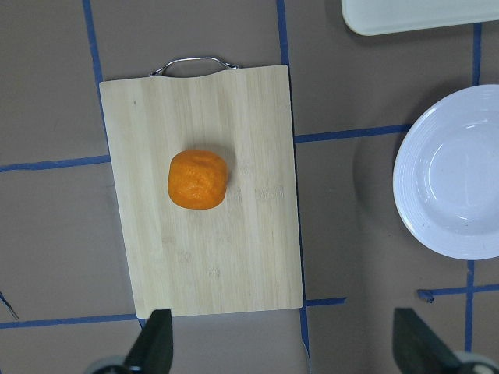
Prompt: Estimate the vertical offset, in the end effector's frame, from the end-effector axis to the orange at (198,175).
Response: Nudge it 4.5 cm up.

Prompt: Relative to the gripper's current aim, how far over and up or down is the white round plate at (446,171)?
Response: Jog 24.3 cm right and 4.6 cm up.

